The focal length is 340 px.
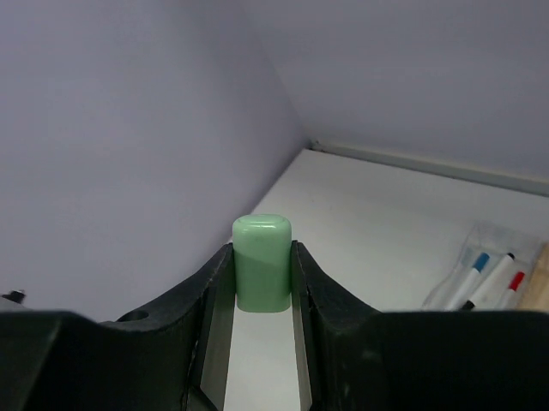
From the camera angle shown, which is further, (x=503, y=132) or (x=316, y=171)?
(x=316, y=171)

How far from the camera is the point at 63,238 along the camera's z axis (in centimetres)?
54.8

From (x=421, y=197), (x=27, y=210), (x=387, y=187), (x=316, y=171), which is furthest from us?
(x=316, y=171)

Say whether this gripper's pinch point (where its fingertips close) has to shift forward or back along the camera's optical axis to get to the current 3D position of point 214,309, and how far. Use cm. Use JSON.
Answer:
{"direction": "back", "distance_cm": 6.1}

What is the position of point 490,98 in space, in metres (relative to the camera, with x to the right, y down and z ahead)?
(0.314, -0.160, 0.492)

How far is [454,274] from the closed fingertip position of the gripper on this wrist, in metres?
0.444

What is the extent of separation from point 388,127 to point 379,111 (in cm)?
3.9

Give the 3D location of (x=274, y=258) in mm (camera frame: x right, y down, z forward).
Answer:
(-1, 19, 132)

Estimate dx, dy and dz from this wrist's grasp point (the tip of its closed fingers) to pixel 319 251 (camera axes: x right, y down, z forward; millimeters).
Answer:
(86, 61, 481)

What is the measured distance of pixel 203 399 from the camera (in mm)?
78

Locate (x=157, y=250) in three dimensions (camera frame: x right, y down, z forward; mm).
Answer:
(-234, 84, 666)

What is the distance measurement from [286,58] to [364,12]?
0.221 meters

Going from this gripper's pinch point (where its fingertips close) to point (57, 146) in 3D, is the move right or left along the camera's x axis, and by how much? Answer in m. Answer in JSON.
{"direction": "left", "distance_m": 0.327}

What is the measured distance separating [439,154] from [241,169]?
0.403m

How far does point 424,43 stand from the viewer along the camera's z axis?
1.599ft

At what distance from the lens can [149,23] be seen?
551mm

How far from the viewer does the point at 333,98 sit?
27.70 inches

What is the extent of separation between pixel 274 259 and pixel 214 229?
62.8cm

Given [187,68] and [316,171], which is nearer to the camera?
[187,68]

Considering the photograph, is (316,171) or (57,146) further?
(316,171)

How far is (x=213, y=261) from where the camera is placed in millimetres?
121

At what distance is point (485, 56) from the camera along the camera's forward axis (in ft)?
1.476

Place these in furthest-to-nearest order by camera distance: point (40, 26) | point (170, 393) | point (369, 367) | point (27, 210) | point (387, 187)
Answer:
point (387, 187) → point (27, 210) → point (40, 26) → point (170, 393) → point (369, 367)

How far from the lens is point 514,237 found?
484 mm

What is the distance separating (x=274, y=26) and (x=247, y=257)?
62.9cm

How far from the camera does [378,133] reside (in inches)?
27.47

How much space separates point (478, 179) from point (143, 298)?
66.3cm
